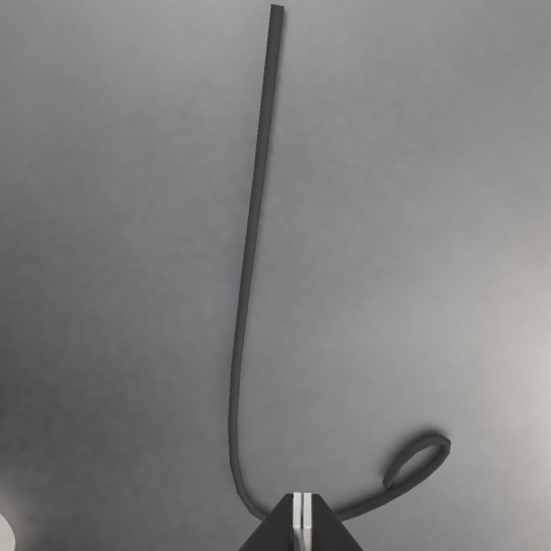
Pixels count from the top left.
wrist camera: gripper needs up or down to point at the surface at (x=483, y=116)? up
Is the surface at (x=26, y=474) right of the gripper or left of it? left
how far till the fingertips are even with the surface at (x=483, y=116)
(Unit: metres) roughly 0.064 m
Robot self-check: advance 0.27 m in gripper direction; still short of the surface at (x=26, y=474)? (Y/N) N
How far do I need to slide sideways to line up with the surface at (x=483, y=116) in metres? right by 0.075 m
